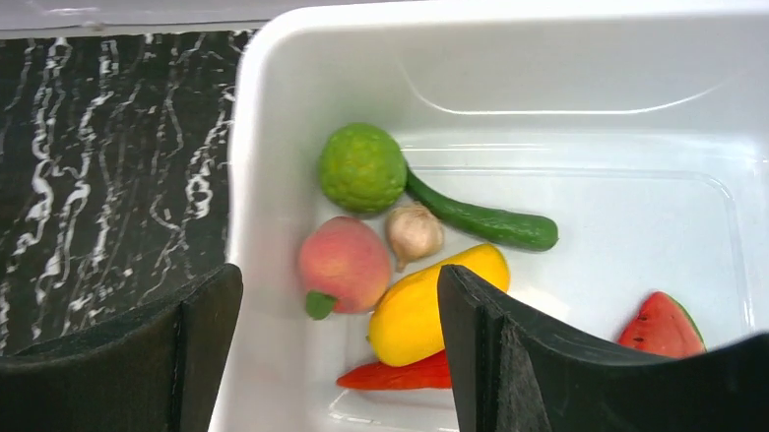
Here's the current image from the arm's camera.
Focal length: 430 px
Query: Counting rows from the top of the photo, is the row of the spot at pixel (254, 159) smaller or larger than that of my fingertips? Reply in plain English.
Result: The row number is smaller for the spot at pixel (254, 159).
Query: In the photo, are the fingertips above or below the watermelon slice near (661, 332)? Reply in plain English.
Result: The fingertips appear above the watermelon slice near (661, 332) in the photo.
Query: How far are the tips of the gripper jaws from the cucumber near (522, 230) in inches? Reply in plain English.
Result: Right now, the cucumber near (522, 230) is 8.9 inches from the gripper tips.
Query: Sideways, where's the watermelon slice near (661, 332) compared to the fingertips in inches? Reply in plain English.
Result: The off-center distance of the watermelon slice near (661, 332) from the gripper centerline is 9.0 inches right.
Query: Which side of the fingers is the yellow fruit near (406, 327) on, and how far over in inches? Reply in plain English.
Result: The left/right displacement of the yellow fruit near (406, 327) relative to the tool tip is 1.6 inches right.
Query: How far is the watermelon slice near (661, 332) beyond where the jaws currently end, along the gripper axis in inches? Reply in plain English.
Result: The along-axis distance from the fingertips to the watermelon slice near (661, 332) works out to 2.0 inches.
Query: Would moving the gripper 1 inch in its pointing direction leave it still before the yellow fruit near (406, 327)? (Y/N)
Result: Y
